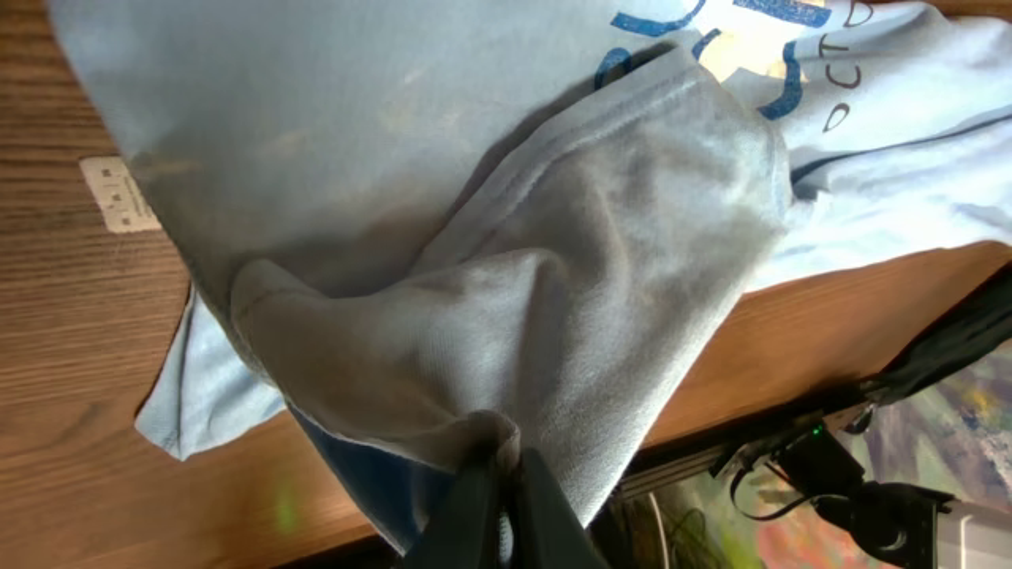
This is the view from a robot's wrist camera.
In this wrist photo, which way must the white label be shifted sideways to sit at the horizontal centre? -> right
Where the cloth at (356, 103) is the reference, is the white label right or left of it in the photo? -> left
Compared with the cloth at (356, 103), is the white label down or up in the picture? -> down
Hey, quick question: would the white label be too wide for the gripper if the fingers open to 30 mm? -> no
